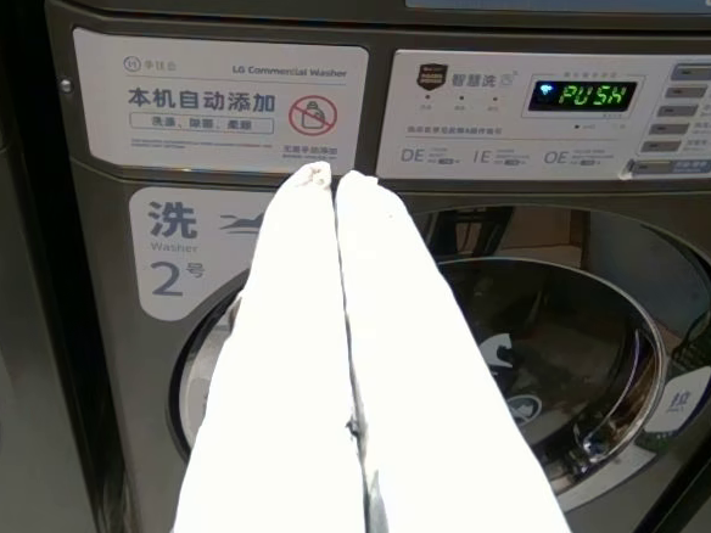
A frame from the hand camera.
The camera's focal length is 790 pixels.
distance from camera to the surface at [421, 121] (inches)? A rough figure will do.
22 in
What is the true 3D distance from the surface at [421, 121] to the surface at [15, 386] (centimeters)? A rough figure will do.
49 cm
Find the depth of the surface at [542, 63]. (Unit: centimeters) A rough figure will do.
53 cm
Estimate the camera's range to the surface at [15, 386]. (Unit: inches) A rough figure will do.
30 in
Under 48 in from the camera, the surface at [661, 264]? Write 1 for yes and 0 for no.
1
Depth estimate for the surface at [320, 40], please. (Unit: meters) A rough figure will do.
0.50 m
